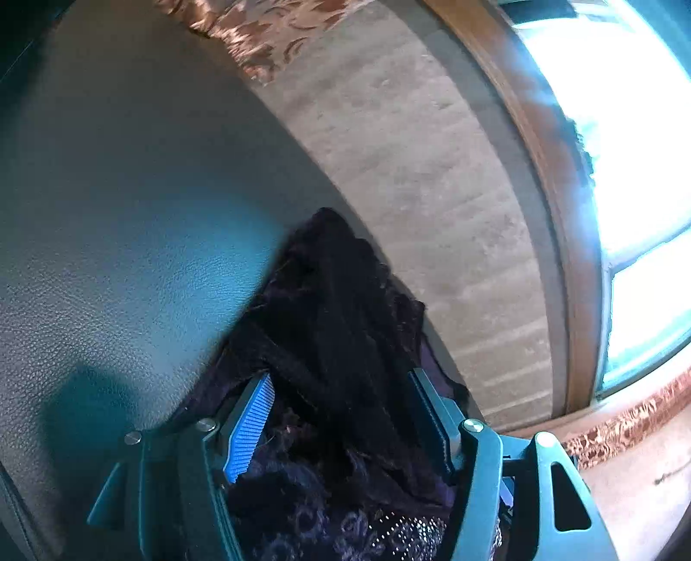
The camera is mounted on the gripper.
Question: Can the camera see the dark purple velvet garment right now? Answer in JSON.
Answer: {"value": true}

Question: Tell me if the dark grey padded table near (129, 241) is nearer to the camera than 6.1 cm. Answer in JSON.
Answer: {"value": false}

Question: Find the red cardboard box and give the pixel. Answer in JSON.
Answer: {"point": null}

